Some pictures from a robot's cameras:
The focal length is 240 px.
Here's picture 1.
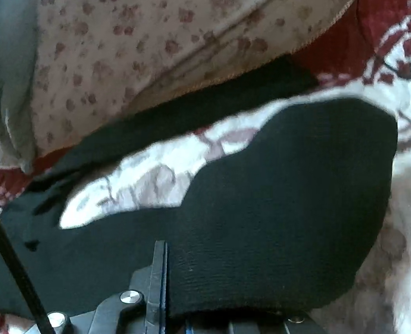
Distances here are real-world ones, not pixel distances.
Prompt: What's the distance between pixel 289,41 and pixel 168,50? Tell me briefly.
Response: roughly 20.0 cm

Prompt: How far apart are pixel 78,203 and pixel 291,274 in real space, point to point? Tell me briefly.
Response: Around 29.9 cm, point to point.

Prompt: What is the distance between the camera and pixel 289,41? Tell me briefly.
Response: 33.2 cm from the camera.

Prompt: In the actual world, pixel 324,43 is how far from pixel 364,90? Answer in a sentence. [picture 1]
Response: That's roughly 12.1 cm.

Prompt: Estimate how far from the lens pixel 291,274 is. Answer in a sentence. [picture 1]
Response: Pixel 291,274 sits about 7.1 cm away.

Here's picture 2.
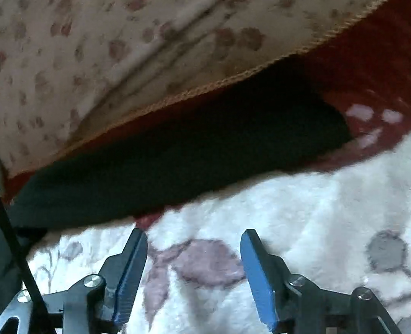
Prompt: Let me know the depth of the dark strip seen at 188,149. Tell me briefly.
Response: Around 18.5 cm.

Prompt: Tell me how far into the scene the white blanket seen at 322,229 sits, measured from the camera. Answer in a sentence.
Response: It's about 11.1 cm away.

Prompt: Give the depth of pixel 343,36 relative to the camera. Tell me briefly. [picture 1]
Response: Somewhere near 27.7 cm.

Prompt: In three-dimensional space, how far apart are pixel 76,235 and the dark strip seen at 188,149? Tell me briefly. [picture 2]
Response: About 13.2 cm apart.

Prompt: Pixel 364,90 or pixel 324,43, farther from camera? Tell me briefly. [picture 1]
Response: pixel 324,43

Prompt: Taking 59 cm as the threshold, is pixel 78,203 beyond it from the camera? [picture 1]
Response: no

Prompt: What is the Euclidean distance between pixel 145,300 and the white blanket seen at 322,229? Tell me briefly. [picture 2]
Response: About 11.3 cm apart.

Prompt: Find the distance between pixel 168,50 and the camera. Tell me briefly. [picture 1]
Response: Close to 37.5 cm.

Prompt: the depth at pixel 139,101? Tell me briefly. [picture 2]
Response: Estimated at 26.6 cm.

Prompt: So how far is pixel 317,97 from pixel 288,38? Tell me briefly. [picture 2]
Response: Around 7.3 cm.

